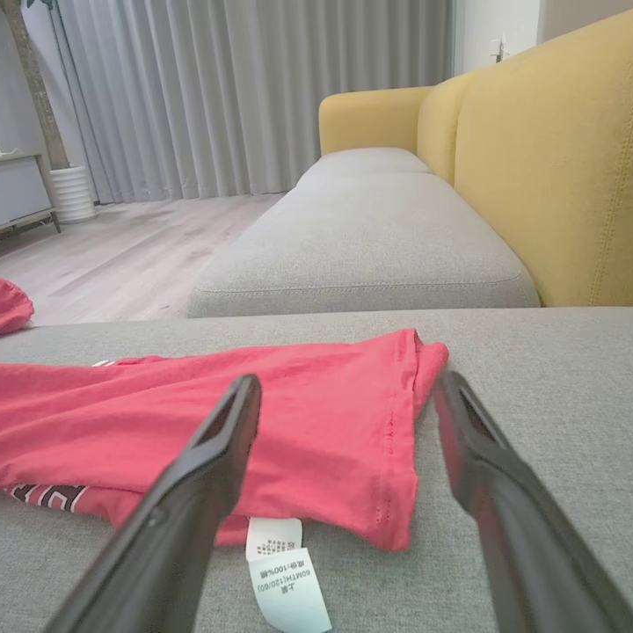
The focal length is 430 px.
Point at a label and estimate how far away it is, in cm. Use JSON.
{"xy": [284, 577], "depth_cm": 17.6}
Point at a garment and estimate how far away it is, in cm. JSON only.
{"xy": [61, 436], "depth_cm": 23.2}
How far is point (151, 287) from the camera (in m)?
1.725
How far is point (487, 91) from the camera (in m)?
1.065
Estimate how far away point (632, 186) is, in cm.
50.6
